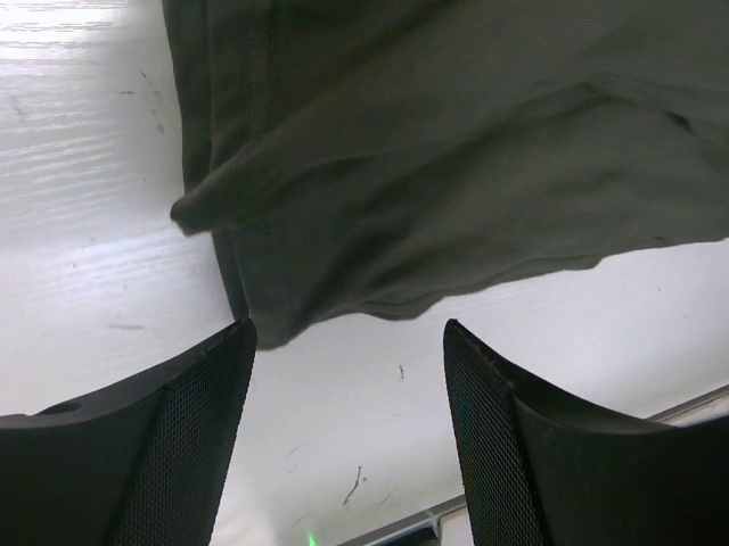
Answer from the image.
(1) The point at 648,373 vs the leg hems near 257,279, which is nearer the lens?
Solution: the leg hems near 257,279
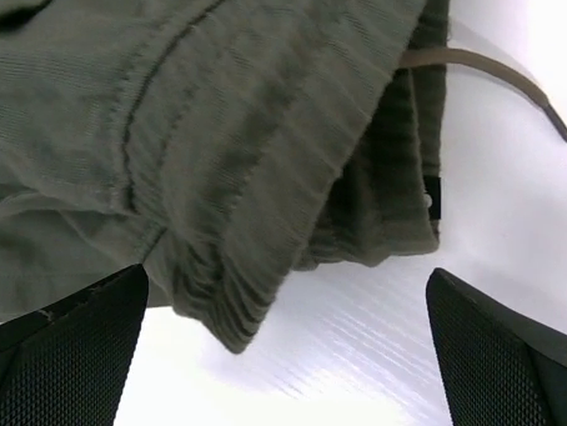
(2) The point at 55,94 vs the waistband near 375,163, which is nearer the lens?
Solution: the point at 55,94
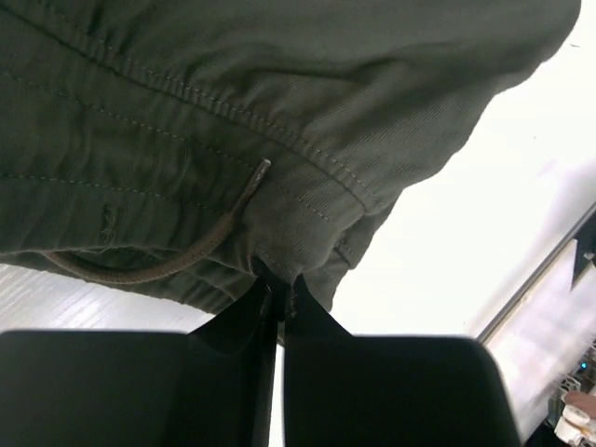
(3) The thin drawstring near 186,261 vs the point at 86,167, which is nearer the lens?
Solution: the point at 86,167
